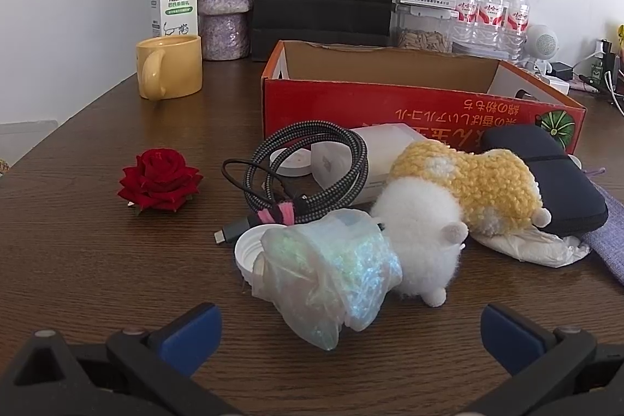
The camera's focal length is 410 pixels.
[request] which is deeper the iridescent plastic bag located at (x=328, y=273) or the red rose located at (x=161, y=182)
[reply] My answer is the red rose.
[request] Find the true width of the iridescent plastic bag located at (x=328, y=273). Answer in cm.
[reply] Around 5.7 centimeters across.
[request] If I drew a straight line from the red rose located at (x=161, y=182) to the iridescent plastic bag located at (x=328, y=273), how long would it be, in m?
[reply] Around 0.166 meters, point to point.
